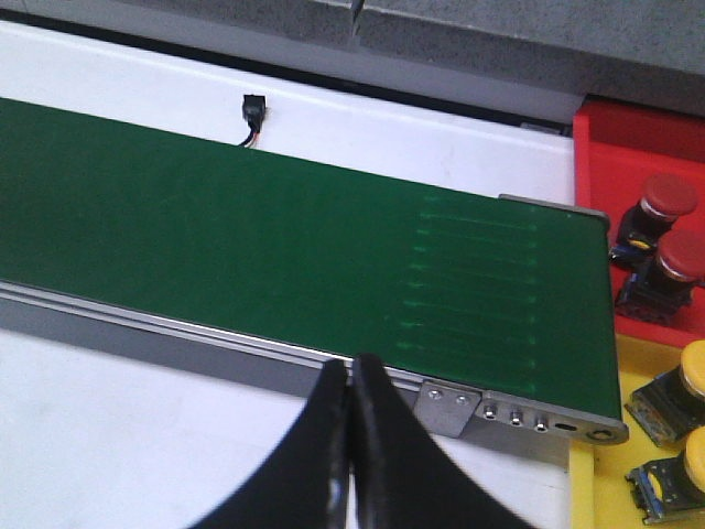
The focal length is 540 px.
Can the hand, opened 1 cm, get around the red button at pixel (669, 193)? No
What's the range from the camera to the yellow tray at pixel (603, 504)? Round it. 33 cm
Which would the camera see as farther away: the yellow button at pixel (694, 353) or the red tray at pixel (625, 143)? The red tray
